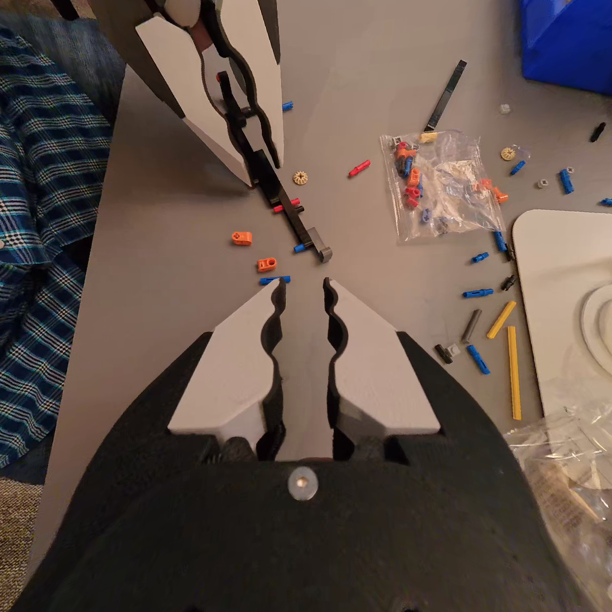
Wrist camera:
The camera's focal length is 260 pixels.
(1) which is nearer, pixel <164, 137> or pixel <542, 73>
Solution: pixel <164, 137>
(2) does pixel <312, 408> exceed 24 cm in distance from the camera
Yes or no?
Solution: No.
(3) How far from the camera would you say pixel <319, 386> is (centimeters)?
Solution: 19.3
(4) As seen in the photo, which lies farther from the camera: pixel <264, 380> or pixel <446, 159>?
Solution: pixel <446, 159>
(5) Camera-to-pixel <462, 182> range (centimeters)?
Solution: 23.5
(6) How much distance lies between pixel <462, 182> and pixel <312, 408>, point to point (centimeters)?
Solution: 23.8
